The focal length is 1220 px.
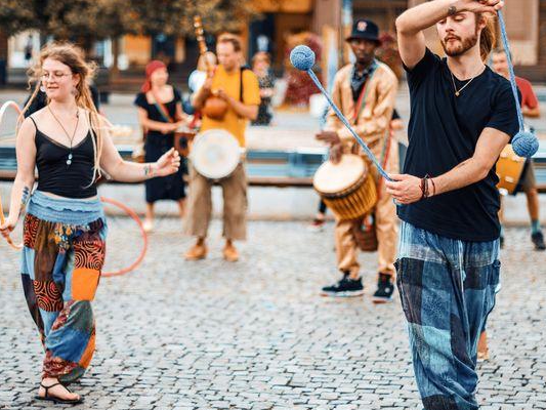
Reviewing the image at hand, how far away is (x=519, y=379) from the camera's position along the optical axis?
6828mm

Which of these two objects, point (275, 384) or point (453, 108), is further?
point (275, 384)

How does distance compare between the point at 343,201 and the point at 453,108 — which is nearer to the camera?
the point at 453,108

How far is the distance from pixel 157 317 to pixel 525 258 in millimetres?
3970

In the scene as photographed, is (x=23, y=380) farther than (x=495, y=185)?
Yes

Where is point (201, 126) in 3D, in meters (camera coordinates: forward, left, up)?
(11.24, 0.66, 0.72)

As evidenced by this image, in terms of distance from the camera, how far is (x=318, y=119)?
25.8 metres

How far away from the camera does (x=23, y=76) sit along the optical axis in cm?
4925

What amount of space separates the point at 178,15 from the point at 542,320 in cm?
3099

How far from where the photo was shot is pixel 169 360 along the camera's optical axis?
728 centimetres

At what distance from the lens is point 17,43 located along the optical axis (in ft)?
215

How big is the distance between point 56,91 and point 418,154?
2234mm

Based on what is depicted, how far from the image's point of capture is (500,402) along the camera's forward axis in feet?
20.9

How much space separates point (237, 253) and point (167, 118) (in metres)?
1.93

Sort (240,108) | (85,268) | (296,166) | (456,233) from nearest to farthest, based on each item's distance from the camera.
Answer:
(456,233) → (85,268) → (240,108) → (296,166)

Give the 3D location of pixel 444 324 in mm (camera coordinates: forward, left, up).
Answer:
(5051, -705, -492)

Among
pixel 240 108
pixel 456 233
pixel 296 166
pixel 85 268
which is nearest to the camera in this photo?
pixel 456 233

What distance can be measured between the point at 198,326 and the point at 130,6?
29.5m

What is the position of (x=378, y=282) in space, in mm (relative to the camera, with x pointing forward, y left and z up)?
(9150, -788, -578)

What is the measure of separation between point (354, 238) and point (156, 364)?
8.29 ft

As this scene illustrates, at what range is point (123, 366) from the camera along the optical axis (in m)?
7.13

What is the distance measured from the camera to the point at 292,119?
25.8 meters

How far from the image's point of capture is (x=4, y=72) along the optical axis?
41793mm
